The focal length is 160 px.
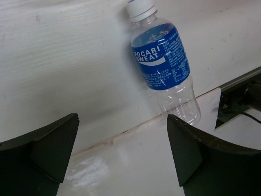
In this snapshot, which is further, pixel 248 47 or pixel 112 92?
pixel 248 47

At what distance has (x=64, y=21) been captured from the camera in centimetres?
18.0

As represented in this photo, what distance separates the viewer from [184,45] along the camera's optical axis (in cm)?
26.7

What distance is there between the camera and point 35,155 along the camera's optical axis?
0.267ft

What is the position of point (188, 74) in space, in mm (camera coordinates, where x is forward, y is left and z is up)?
(215, -82, 34)

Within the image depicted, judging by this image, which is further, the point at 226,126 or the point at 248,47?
the point at 226,126

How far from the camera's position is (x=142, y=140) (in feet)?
1.04

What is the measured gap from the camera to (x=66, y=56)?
0.646 ft

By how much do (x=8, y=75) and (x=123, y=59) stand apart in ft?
0.47

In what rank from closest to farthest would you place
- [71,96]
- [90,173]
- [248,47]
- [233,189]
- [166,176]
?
[233,189]
[71,96]
[90,173]
[248,47]
[166,176]

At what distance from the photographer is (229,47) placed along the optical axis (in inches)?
12.45

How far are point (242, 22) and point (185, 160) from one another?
328mm

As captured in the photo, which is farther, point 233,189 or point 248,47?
point 248,47

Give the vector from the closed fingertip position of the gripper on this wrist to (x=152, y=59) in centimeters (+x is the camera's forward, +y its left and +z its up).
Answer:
(4.4, -3.5, 6.5)

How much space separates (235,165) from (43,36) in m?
0.20

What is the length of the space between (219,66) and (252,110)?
9.84 inches

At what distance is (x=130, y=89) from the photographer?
0.26m

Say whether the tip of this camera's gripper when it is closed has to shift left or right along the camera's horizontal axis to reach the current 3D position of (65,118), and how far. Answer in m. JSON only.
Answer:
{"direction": "left", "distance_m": 0.044}

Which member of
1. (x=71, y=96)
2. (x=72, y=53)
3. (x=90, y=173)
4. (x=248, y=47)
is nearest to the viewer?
(x=72, y=53)

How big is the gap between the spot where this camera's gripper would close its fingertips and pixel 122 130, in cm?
14.1

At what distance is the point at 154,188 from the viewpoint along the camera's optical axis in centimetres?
41.5

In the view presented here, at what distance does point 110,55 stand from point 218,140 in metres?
0.17

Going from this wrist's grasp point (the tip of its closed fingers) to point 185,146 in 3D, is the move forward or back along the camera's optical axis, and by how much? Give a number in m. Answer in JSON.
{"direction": "back", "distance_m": 0.046}

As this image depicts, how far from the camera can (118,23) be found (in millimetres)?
207

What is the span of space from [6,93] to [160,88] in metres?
0.19

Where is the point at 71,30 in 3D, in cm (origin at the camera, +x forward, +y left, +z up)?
(18.7, 6.6, 8.1)

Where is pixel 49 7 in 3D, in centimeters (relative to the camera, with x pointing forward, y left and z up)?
(16.9, 8.4, 9.8)
